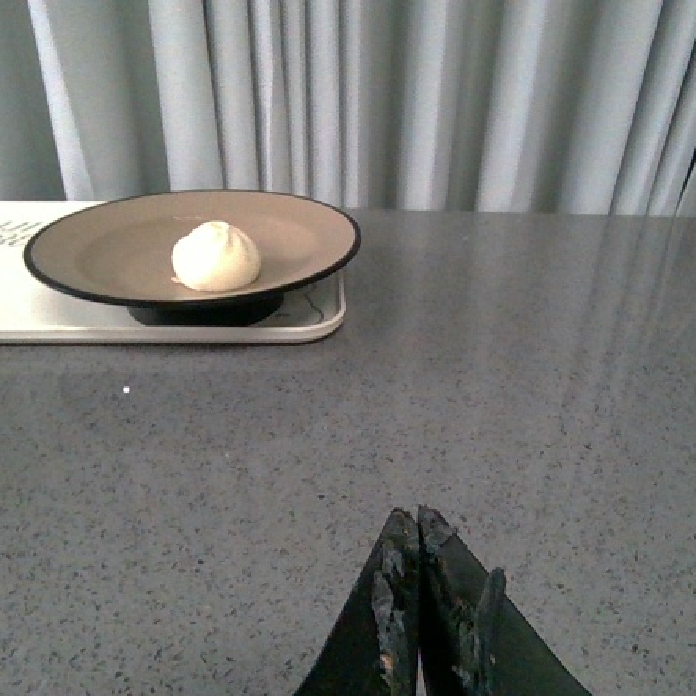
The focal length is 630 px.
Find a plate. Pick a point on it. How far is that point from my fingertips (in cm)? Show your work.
Where the fingertips would meet: pixel (398, 525), depth ≈ 10.0 cm
Plate: pixel (106, 255), depth ≈ 44.6 cm
Forward = object depth − fingertip depth = 44.6 − 10.0 = 34.6 cm
Right of the fingertips ≈ -18.2 cm
Down from the fingertips ≈ -11.5 cm
Straight-line distance = √(forward² + right² + down²) = √(34.6² + (-18.2)² + (-11.5)²) = 40.8 cm
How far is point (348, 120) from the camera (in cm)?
62.5
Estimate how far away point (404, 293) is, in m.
0.487
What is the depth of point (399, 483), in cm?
29.7
